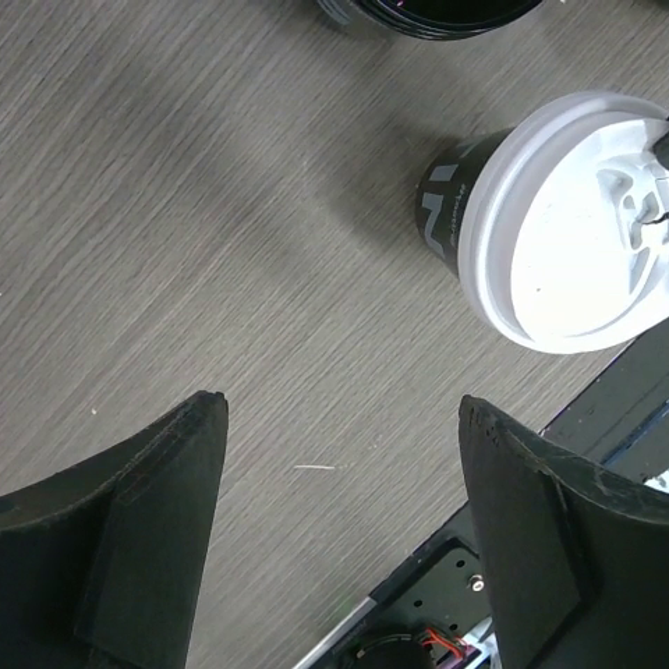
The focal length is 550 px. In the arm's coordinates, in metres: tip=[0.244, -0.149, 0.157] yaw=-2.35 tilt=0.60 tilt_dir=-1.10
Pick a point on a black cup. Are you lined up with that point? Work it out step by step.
Black cup: at (425, 20)
Where the gripper would land, going straight down: (284, 288)
Gap right in the picture ≈ 0.032 m
Gap up in the picture ≈ 0.103 m
Picture right, in the arm's axes = (cos(yaw), sin(yaw)) = (cos(-2.35), sin(-2.35)) = (-0.703, -0.711)
Picture up, in the arm's axes = (-sin(yaw), cos(yaw)) = (0.711, -0.703)
Move = gap right × picture right + gap up × picture up = 0.032 × (-0.703, -0.711) + 0.103 × (0.711, -0.703) = (0.051, -0.095) m
Target = tip + move = (0.244, -0.149) + (0.051, -0.095) = (0.295, -0.244) m
Length of the move = √(0.051² + (-0.095)²) = 0.108 m
Lined up (within 0.02 m)? 0.108 ≥ 0.02, so no
